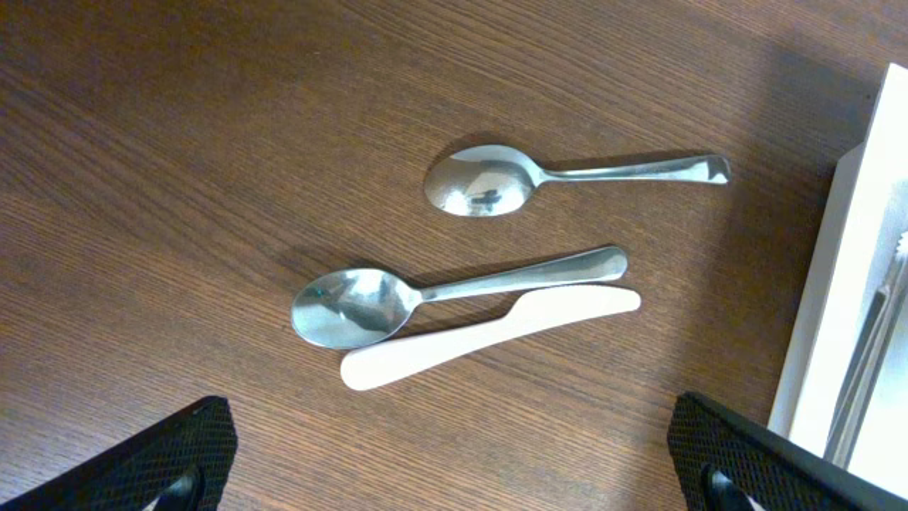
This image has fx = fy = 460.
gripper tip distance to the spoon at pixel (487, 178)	7.5 inches.
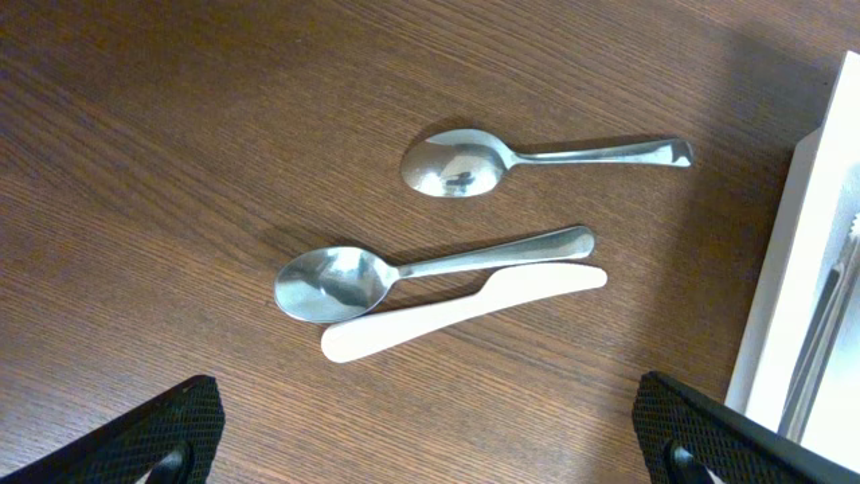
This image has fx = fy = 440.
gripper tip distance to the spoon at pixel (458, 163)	7.5 inches.
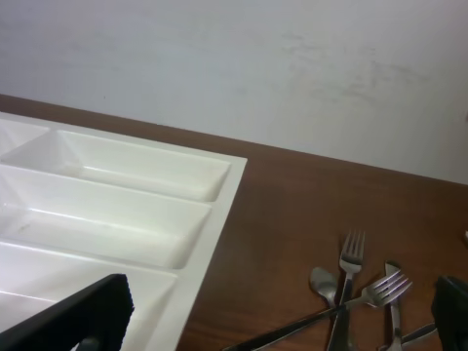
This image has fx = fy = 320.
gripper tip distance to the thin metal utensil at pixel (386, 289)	11.3 inches.
